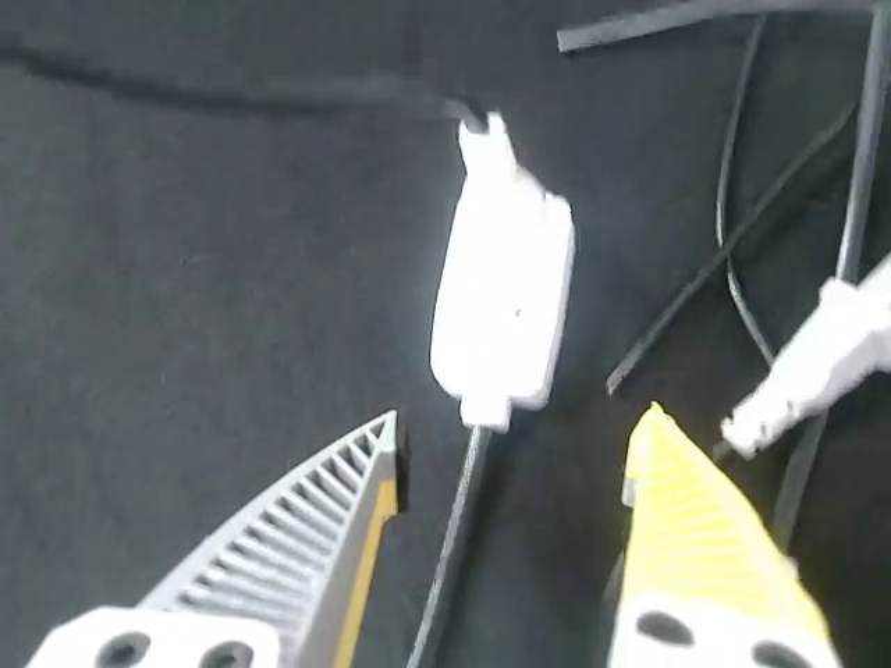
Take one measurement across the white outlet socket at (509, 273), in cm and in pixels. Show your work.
True size ≈ 3.1 cm
Opposite edges: (446, 265), (568, 282)
Apparent size = sqrt((568 - 446)^2 + (282 - 265)^2) = 123 px
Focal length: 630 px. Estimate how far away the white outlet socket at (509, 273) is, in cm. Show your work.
Depth = focal length * true size / apparent size = 630 * 3.1 / 123 = 15.9 cm
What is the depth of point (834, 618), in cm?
13.6
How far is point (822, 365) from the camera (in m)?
0.138
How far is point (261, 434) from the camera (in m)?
0.185
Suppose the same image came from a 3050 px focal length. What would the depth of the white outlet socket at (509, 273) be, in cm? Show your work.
Depth = focal length * true size / apparent size = 3050 * 3.1 / 123 = 76.9 cm
